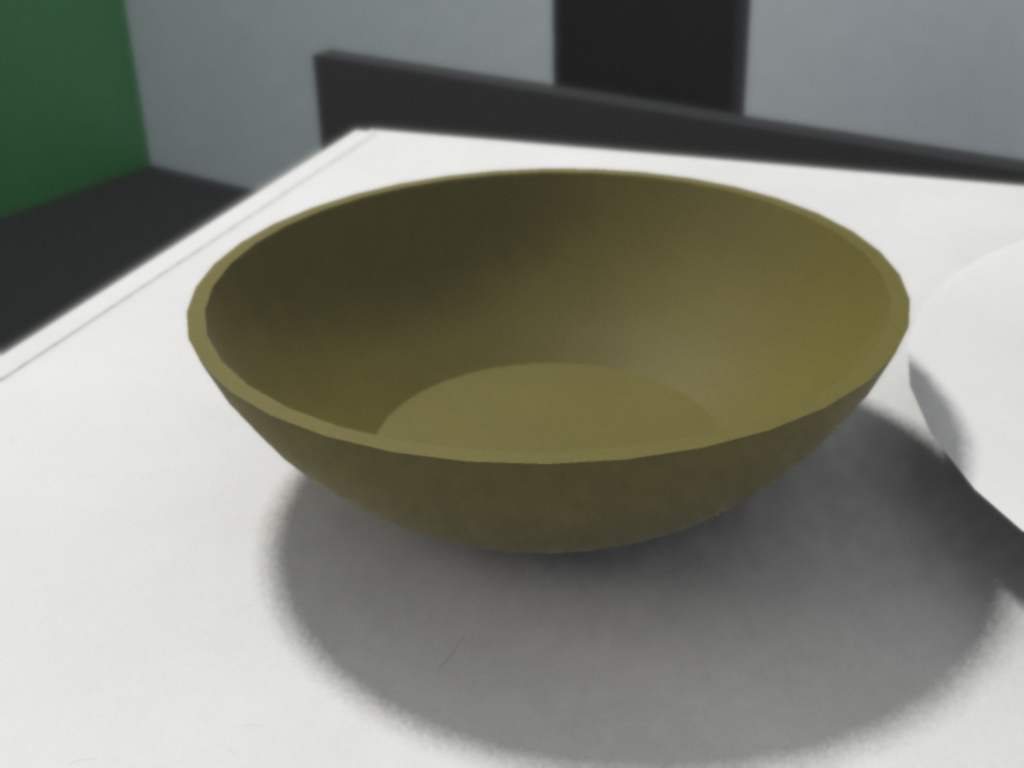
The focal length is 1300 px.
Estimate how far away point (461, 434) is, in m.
0.240
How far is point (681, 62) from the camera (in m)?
1.742
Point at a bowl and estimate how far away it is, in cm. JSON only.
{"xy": [548, 349], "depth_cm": 26.6}
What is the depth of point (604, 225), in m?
0.271
